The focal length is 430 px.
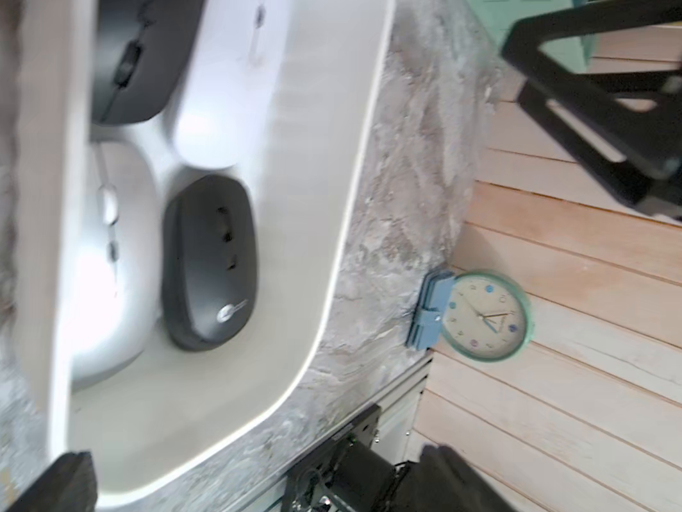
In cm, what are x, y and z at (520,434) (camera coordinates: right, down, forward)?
(27.2, 26.0, 77.7)

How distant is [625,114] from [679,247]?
23.46 inches

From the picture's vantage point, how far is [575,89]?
7.22 inches

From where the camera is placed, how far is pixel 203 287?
21.5cm

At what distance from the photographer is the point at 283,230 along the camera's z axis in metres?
0.250

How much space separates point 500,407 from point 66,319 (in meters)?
0.774

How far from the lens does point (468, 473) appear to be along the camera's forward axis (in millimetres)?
90

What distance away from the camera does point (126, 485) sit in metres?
0.168

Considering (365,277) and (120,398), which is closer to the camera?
(120,398)

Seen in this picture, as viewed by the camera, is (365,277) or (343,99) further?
(365,277)

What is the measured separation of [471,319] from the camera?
0.708 m

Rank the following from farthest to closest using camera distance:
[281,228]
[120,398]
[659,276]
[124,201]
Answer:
[659,276] > [281,228] > [120,398] > [124,201]

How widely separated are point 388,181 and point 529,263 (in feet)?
1.327

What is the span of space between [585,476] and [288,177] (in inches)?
28.02

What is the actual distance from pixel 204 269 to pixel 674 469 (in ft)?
2.430

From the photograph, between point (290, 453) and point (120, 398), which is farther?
point (290, 453)

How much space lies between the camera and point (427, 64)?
1.373ft

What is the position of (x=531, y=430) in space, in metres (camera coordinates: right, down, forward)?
(0.285, 0.252, 0.770)

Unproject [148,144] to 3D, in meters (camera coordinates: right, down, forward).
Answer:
(-0.091, -0.049, 0.187)

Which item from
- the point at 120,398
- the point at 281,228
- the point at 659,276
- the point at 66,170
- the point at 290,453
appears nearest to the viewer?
the point at 66,170

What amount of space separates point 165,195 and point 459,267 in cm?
63.6

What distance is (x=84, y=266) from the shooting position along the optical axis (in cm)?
15.3

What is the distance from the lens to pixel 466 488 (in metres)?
0.086
